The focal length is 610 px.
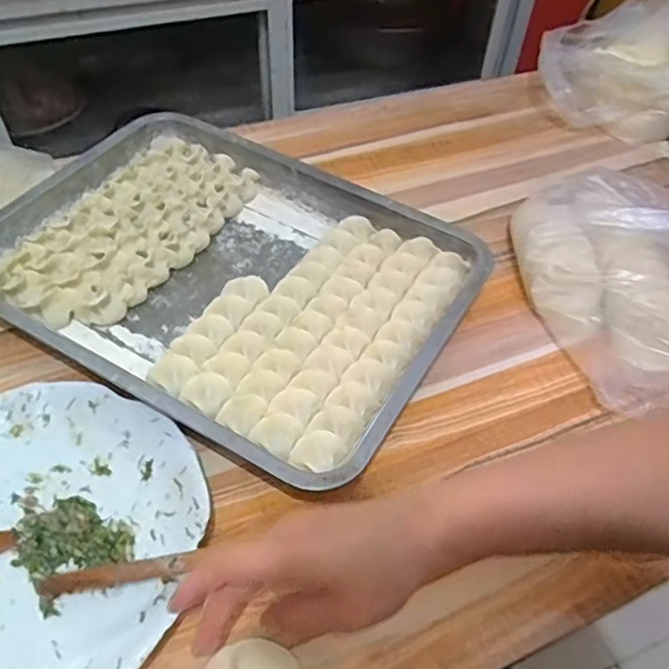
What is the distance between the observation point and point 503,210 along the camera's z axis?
0.645m

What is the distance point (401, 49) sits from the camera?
46.49 inches

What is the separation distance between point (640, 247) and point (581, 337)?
10.0 centimetres

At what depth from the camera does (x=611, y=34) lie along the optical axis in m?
0.760

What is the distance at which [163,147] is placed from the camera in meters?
0.639

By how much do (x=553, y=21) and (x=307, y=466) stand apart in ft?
3.683

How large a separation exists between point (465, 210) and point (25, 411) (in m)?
0.460

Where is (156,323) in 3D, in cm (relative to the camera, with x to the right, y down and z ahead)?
(-14.9, -0.9, 51.7)

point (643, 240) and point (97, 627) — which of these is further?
point (643, 240)

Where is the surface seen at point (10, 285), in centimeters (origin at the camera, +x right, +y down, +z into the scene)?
(-26.4, -4.0, 50.8)

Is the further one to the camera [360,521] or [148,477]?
[148,477]

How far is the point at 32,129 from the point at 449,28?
2.465 ft

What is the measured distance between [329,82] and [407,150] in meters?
0.618

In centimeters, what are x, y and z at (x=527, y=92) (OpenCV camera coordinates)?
(25.1, -31.3, 79.9)

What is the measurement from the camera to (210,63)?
3.610ft

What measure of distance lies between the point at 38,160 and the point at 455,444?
48.1cm

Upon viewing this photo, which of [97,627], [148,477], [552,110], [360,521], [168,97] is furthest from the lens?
[168,97]

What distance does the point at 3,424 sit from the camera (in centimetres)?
43.3

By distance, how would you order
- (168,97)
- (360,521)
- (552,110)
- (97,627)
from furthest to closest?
(168,97) > (552,110) > (97,627) > (360,521)

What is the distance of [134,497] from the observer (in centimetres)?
40.7

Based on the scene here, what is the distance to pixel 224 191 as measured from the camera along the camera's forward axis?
0.596 metres

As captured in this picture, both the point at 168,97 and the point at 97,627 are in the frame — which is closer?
the point at 97,627

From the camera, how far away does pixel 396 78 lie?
1235mm
